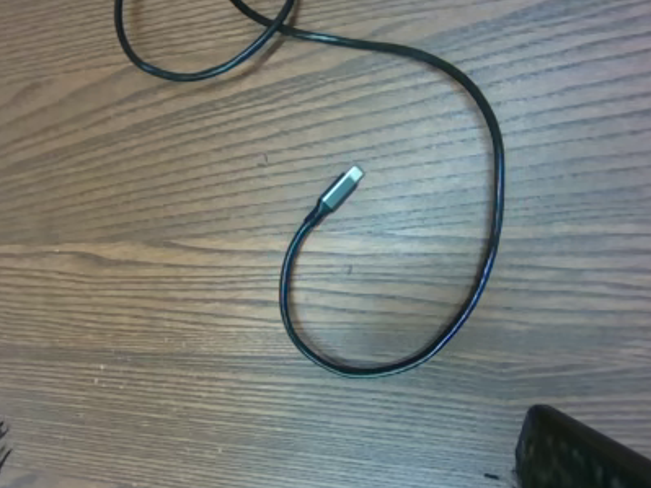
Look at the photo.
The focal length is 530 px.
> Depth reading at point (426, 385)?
roughly 30.9 cm
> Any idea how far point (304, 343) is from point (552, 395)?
roughly 13.7 cm
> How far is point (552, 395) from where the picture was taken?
roughly 29.7 cm
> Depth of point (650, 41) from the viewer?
roughly 28.7 cm
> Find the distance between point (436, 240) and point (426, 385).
roughly 8.2 cm
